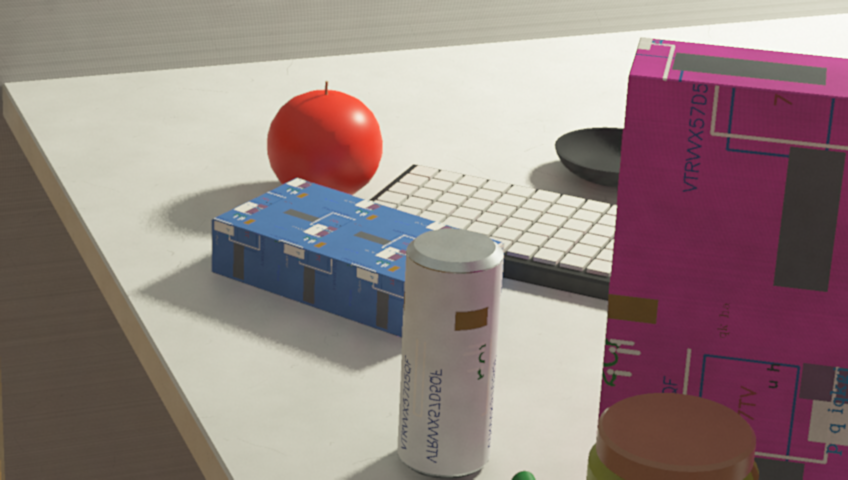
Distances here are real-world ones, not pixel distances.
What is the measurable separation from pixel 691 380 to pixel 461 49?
84.5 centimetres

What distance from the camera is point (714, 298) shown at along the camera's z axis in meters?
1.078

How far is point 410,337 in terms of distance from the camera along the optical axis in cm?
119.8

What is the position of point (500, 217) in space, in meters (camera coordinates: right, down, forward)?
(0.053, -0.016, 1.525)

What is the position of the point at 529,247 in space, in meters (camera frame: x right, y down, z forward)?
(0.072, 0.005, 1.480)

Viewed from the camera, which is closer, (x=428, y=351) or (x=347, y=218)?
(x=428, y=351)

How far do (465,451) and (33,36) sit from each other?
0.707 metres

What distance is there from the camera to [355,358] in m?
1.355

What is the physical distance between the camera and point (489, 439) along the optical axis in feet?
4.037

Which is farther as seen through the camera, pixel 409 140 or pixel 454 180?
pixel 409 140

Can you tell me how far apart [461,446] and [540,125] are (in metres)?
0.571

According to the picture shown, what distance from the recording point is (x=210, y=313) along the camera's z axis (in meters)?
1.404

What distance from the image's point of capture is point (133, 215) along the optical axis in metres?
1.542

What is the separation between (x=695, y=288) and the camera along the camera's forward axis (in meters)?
1.078

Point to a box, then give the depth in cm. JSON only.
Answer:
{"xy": [322, 251], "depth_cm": 140.4}

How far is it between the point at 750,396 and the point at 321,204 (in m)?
0.456

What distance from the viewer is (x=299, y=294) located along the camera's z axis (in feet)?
4.663

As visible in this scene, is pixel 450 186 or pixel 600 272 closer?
pixel 600 272
